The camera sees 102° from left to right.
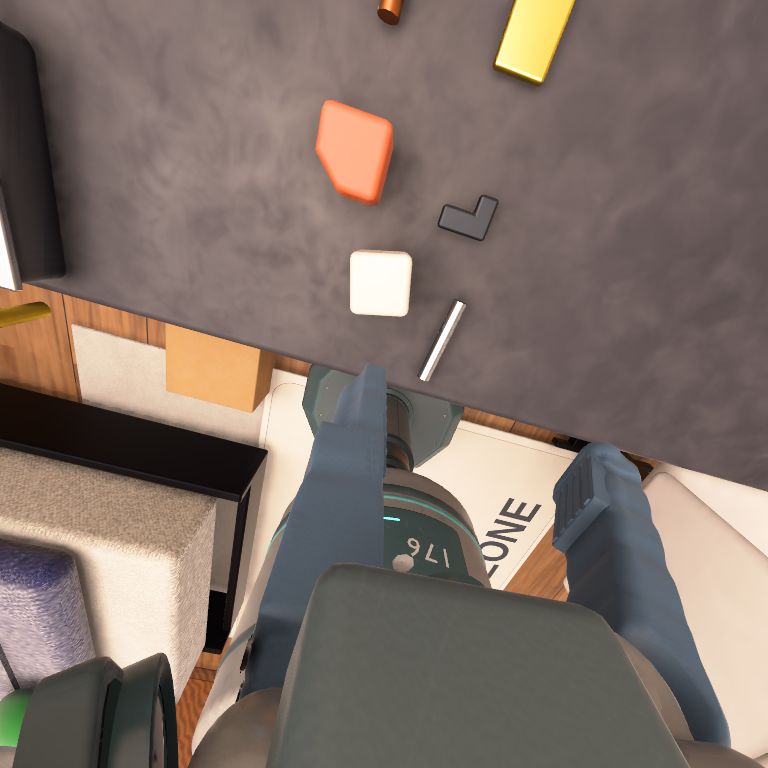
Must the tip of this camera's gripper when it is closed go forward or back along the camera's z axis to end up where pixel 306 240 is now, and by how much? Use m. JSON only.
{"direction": "forward", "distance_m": 0.134}

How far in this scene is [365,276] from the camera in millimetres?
249

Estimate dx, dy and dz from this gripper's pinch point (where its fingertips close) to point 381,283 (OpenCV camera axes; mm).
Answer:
(0, -87, 100)

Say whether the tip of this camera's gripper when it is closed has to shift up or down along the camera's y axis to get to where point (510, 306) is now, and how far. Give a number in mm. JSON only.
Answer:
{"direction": "up", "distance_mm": 82}

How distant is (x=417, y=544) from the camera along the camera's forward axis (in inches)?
14.01

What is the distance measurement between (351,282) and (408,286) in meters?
0.05

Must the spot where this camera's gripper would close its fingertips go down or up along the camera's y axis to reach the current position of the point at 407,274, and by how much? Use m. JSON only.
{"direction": "up", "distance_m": 0.093}

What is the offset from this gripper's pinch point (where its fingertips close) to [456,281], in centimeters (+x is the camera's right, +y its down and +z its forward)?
(7.1, -10.4, 14.5)

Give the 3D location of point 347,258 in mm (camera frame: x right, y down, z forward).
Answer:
(-34, -117, 290)

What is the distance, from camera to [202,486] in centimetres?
101.4

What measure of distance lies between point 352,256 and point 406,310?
6.1 centimetres

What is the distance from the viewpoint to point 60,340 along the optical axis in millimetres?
1130

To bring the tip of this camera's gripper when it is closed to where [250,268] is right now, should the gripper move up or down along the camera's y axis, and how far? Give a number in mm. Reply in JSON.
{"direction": "up", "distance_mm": 116}

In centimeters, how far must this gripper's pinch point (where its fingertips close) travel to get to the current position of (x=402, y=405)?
78.8

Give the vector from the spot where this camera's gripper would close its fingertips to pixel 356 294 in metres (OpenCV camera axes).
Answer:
(-0.020, -0.079, 0.104)

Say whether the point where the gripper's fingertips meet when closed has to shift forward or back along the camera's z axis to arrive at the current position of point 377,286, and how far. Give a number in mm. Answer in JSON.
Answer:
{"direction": "forward", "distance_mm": 101}

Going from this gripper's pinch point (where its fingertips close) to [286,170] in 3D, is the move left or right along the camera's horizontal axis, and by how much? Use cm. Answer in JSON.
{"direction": "left", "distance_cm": 8.0}

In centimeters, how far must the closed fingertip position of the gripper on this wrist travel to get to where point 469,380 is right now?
21.1

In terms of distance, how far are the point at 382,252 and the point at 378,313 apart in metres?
0.05

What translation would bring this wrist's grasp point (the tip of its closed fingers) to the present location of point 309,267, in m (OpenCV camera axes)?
(-0.068, -0.116, 0.144)
